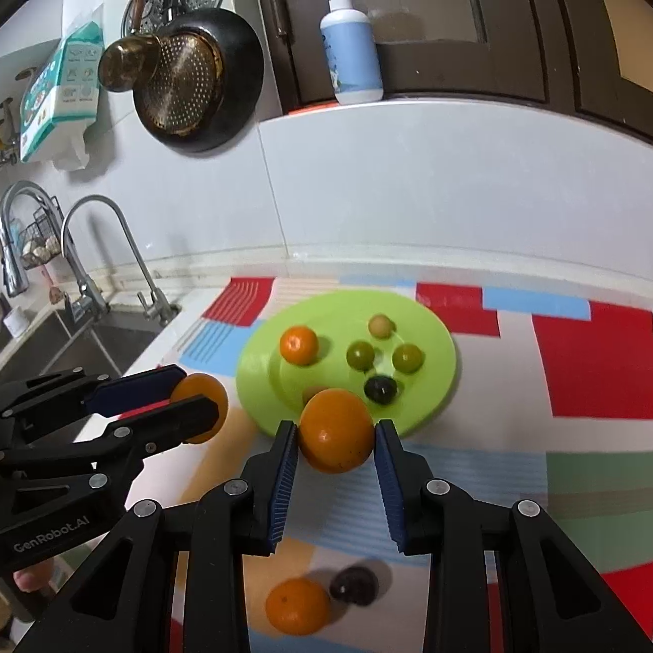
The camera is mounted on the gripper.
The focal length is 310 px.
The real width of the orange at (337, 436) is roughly one inch.
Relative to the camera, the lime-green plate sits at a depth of twelve inches.
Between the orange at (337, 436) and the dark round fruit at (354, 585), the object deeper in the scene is the dark round fruit.
